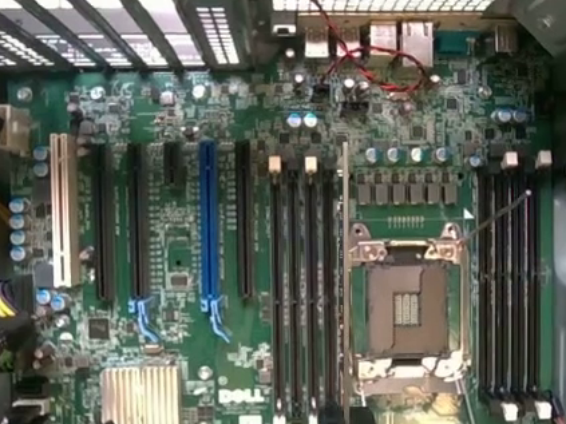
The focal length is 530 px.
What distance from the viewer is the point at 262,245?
0.313m

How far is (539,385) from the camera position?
0.311 meters

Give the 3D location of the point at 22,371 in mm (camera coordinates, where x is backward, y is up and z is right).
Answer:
(-307, -92, -151)

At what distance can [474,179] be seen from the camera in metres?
0.314

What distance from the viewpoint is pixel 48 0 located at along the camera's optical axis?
216 mm

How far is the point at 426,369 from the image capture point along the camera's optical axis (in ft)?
1.015

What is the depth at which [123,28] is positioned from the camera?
24.8 cm

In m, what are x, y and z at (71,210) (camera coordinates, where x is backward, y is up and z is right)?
(-0.302, 0.001, -0.119)

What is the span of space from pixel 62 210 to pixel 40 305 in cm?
5.7

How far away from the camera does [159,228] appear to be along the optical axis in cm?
31.3

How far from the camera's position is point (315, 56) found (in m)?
0.298

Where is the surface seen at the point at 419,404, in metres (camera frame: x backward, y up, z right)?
(-0.314, -0.117, 0.083)

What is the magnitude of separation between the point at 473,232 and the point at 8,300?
25.7cm

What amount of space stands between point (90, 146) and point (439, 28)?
0.209 m

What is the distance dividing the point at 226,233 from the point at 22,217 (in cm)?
11.6

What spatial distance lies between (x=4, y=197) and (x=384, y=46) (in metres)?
0.232

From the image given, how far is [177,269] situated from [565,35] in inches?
9.40

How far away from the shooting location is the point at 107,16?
0.233 metres
